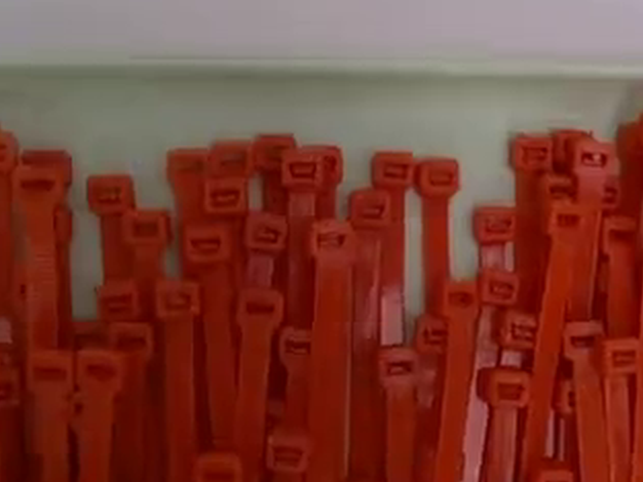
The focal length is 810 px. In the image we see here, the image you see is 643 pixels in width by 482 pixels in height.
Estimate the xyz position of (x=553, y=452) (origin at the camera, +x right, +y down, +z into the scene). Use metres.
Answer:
(0.053, 0.048, 0.179)

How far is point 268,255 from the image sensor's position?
17.6 cm

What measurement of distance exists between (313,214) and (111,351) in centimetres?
5.1

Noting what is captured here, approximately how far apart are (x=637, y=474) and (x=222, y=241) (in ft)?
0.343

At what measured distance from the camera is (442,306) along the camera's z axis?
176 mm

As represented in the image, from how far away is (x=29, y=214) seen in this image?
0.168 meters

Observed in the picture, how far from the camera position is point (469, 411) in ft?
0.583

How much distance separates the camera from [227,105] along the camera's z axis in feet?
0.590

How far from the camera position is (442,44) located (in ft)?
0.616

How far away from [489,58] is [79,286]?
0.106 m

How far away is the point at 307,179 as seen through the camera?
0.174 meters

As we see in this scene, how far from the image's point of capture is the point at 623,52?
0.190m

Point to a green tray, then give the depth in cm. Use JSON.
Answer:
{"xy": [381, 95], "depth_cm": 18.3}

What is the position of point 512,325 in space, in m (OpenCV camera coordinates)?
(0.043, 0.019, 0.176)
